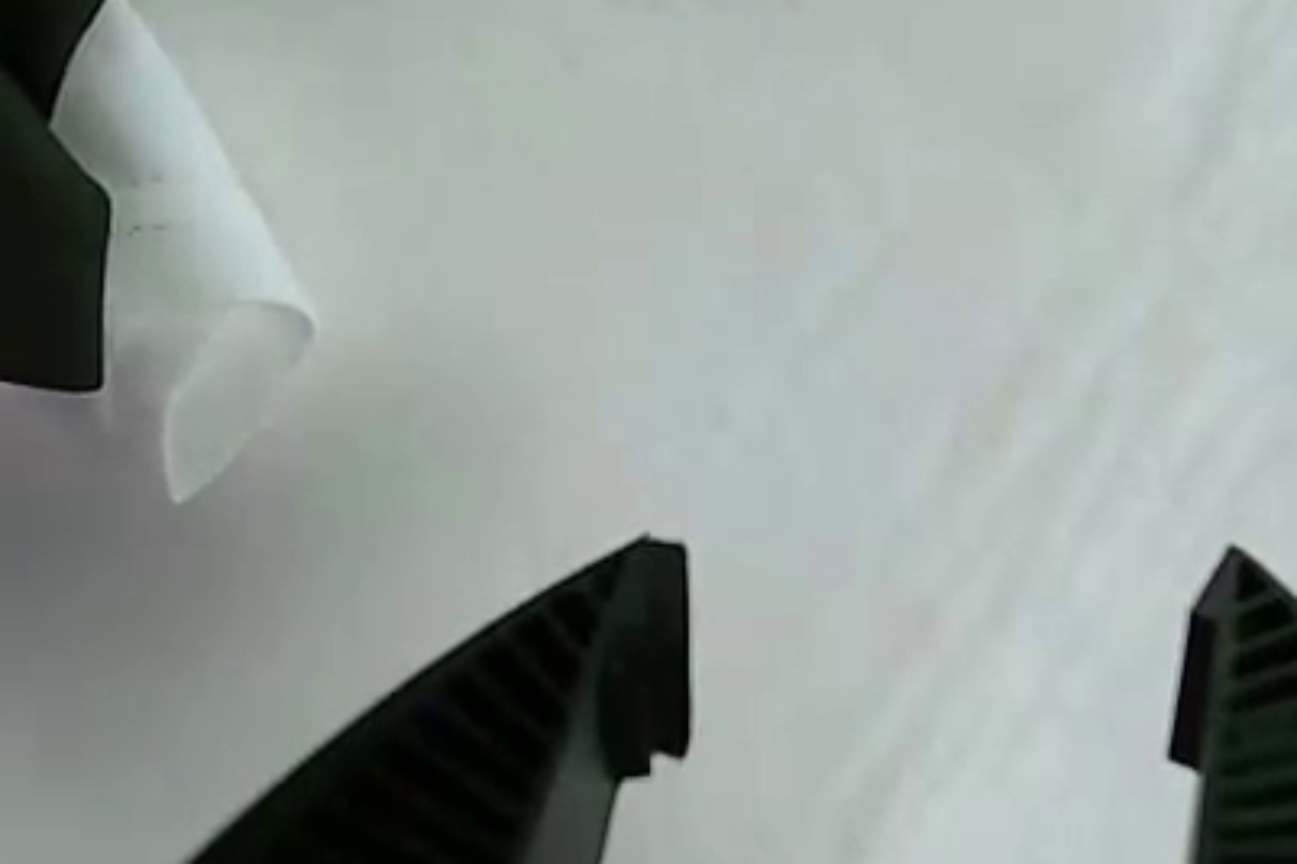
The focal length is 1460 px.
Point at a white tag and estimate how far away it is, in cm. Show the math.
Location: (176, 270)
Edge pixels: (58, 104), (251, 434)
Span in the image = √((251 - 58)² + (434 - 104)²) = 382 px
Actual span ≈ 4.8 cm
Depth = focal length · actual span / span in the image = 1460 · 4.8 / 382 = 18.3 cm
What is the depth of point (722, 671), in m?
0.220
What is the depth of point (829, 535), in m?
0.215
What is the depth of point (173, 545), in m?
0.218
